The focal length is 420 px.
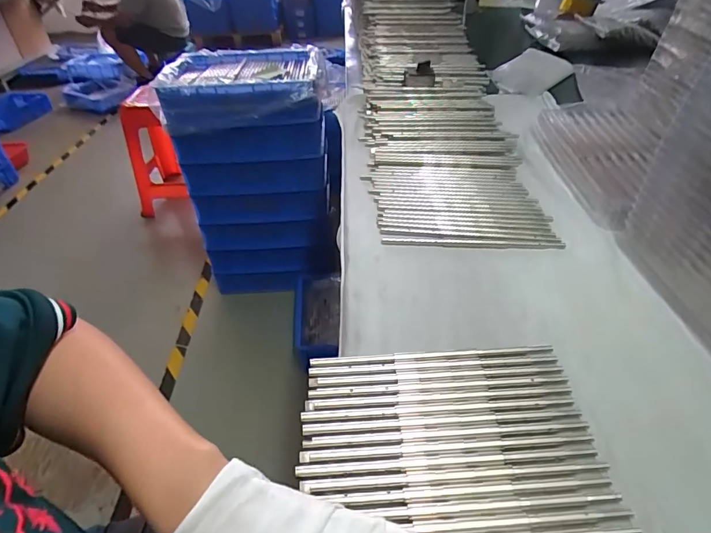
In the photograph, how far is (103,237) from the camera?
204.1 cm

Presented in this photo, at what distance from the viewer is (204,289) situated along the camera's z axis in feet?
5.12

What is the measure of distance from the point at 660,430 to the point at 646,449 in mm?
24

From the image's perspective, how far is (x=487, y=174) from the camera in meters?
0.60

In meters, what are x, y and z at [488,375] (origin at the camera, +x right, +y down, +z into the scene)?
(0.111, 0.090, 0.359)

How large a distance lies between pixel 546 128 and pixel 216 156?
33.29 inches

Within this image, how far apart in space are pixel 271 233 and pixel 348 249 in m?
0.88

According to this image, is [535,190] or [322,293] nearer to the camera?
[535,190]

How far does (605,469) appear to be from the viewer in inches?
11.98

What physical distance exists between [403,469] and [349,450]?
0.132 ft

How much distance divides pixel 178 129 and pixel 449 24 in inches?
29.06

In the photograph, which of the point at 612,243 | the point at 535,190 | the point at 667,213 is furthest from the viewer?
the point at 535,190

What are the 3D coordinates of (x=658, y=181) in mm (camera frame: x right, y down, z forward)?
(308, -87, 425)

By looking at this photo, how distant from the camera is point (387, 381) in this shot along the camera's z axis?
1.168ft

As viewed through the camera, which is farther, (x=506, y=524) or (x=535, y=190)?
(x=535, y=190)

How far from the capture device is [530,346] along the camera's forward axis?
38.1 cm

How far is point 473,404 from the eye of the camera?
1.116 ft

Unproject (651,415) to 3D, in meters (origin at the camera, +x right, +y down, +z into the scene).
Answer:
(0.232, 0.116, 0.340)

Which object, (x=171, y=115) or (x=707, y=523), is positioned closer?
(x=707, y=523)

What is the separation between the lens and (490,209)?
1.789 feet

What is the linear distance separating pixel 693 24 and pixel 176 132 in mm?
1091

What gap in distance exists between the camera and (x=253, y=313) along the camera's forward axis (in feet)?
5.07

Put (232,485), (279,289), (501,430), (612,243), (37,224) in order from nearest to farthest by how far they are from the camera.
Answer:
(232,485) < (501,430) < (612,243) < (279,289) < (37,224)
